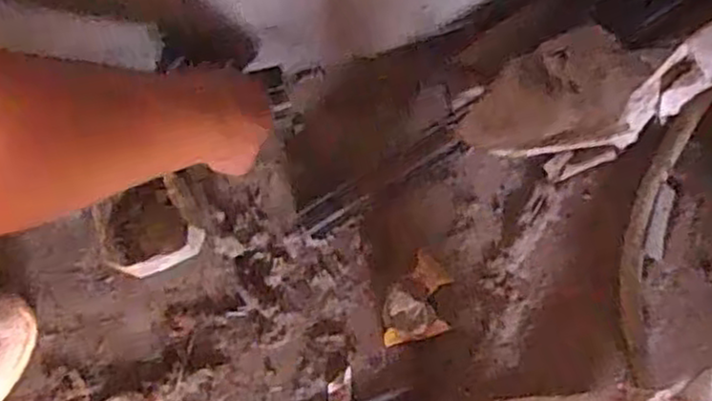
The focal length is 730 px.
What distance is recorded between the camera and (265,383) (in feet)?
2.088

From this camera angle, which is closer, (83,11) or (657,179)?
(83,11)

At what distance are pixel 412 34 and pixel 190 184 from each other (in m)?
0.252

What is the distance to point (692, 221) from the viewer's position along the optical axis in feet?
2.141

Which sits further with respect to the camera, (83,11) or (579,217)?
(579,217)

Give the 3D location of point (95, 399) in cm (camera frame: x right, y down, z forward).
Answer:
(-22.8, 17.4, 63.7)

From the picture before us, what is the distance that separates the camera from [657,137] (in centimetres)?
65.9

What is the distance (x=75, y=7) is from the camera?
0.526 metres

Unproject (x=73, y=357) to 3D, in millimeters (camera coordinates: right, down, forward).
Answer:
(-252, 140, 649)

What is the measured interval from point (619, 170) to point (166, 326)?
0.435 metres

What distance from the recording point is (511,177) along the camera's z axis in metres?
0.677

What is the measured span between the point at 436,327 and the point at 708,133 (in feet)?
1.029

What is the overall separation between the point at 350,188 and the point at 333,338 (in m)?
0.135

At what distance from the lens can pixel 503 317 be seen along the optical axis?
25.04 inches

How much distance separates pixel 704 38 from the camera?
0.490 metres

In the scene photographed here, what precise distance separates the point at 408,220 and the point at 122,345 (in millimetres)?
281

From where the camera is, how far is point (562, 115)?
62.5cm

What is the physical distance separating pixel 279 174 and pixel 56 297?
233mm

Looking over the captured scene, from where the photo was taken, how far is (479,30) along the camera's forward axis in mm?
694

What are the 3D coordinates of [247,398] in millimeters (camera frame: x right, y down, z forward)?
(-94, 172, 633)

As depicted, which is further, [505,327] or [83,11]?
[505,327]
